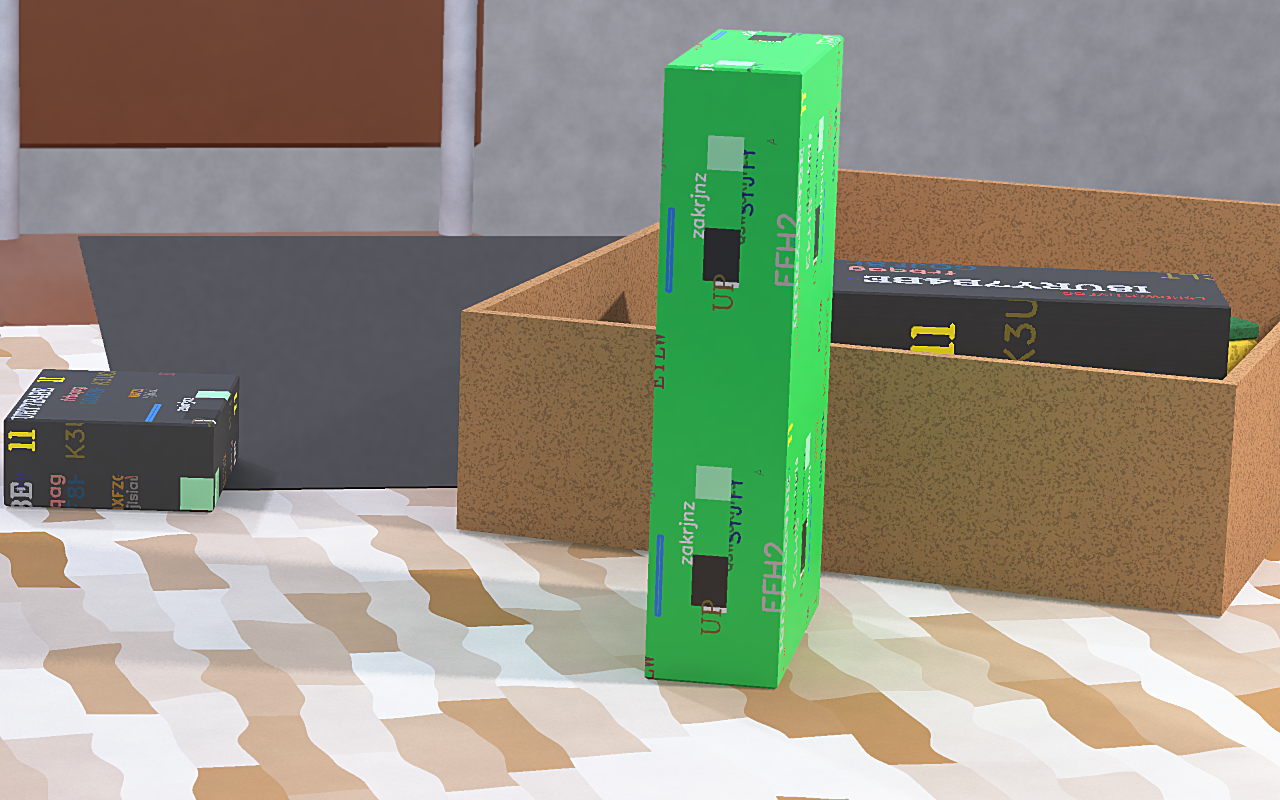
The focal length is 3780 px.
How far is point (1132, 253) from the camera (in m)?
1.567
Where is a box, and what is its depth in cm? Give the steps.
Pixel: (742, 354)
Opposite edges: (727, 684), (755, 31)
Size in pixels = √((755 - 727)² + (684 - 31)²) = 654 px
True size ≈ 19.8 cm
Depth = focal length · true size / size in pixels = 3780 · 19.8 / 654 = 114.4 cm
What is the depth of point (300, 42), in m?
3.141
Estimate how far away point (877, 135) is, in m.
5.249
